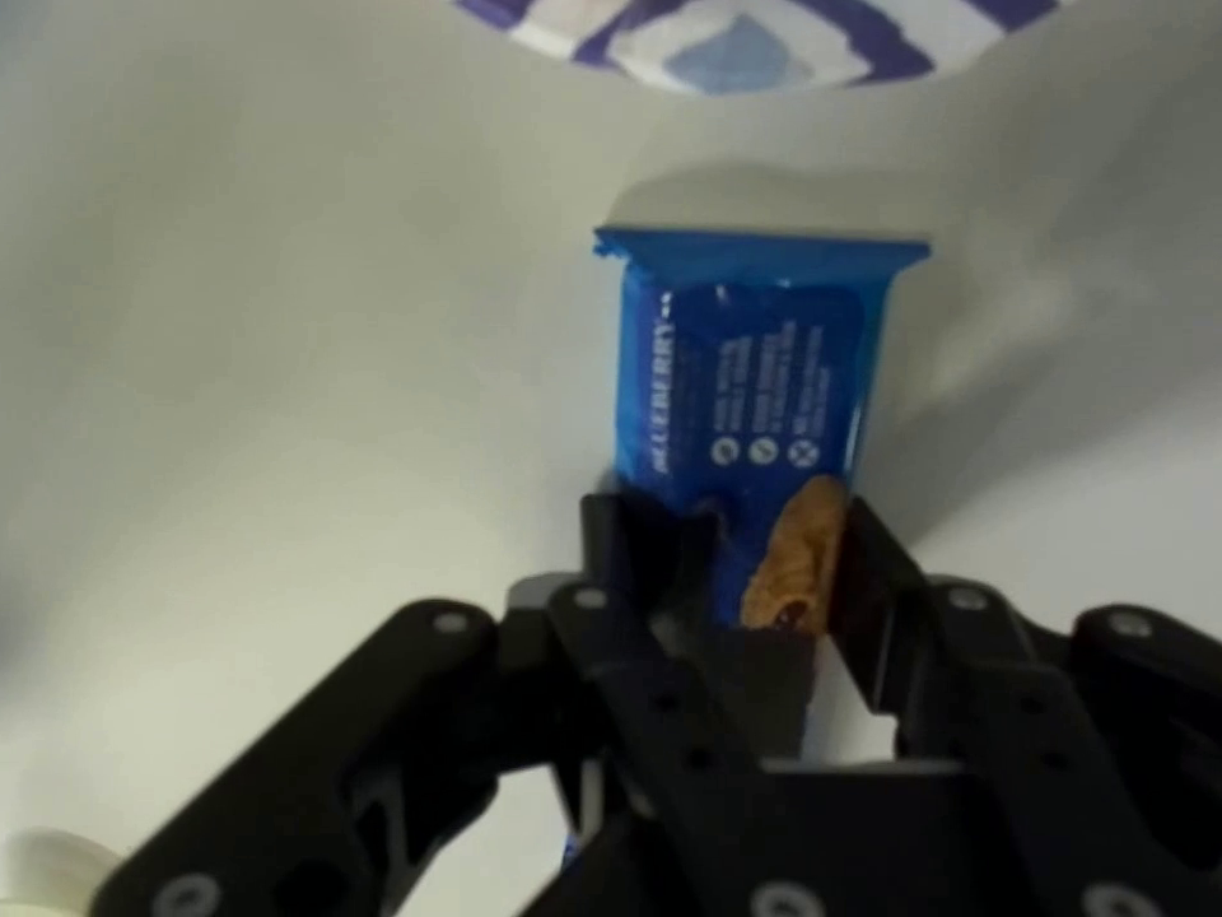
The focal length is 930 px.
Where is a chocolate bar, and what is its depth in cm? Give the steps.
Position in the image: (751, 357)
Opposite edges: (744, 624), (763, 236)
Size in pixels = √((763 − 744)² + (624 − 236)²) = 388 px
Real size ≈ 6.3 cm
Depth = focal length × real size / size in pixels = 930 × 6.3 / 388 = 15.1 cm
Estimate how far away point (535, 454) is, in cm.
16.4
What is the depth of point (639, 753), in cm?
8.8
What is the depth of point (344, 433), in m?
0.16
